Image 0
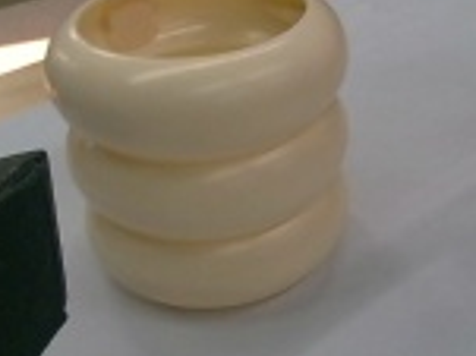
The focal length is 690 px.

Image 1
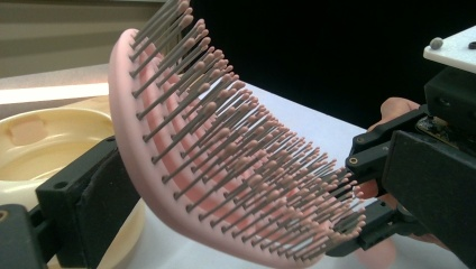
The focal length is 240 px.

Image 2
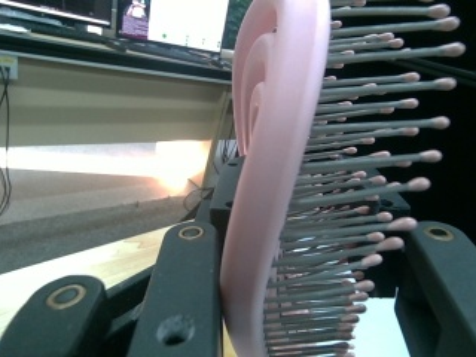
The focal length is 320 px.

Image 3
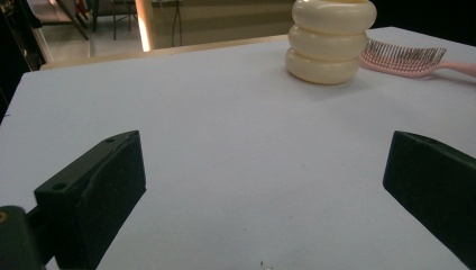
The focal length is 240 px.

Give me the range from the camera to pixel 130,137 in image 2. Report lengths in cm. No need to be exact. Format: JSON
{"value_cm": 157}
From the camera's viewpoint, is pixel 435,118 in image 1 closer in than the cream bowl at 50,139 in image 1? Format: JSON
{"value": true}
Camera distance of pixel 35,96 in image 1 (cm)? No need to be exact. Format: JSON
{"value_cm": 130}
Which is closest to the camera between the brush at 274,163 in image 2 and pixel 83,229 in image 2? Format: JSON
{"value": "brush at 274,163 in image 2"}
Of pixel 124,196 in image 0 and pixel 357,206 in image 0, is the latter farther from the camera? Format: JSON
{"value": true}
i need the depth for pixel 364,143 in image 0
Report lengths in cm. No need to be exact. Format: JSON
{"value_cm": 34}
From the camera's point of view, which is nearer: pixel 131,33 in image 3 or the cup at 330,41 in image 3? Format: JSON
{"value": "cup at 330,41 in image 3"}
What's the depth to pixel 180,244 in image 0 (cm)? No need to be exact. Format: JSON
{"value_cm": 24}
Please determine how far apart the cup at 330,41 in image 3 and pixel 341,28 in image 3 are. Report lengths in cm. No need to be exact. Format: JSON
{"value_cm": 2}
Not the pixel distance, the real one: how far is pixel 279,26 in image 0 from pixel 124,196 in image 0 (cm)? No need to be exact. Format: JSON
{"value_cm": 9}
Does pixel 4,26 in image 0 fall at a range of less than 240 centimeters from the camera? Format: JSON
{"value": true}
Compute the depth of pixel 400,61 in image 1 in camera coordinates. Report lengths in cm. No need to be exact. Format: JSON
{"value_cm": 83}
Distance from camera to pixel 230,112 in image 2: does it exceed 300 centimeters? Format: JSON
{"value": false}
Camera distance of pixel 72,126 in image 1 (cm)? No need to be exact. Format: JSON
{"value_cm": 19}
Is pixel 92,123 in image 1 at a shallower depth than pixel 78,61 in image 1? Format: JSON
{"value": true}
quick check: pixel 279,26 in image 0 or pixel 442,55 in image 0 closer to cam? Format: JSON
{"value": "pixel 279,26 in image 0"}
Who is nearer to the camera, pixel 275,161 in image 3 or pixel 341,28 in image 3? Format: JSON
{"value": "pixel 275,161 in image 3"}
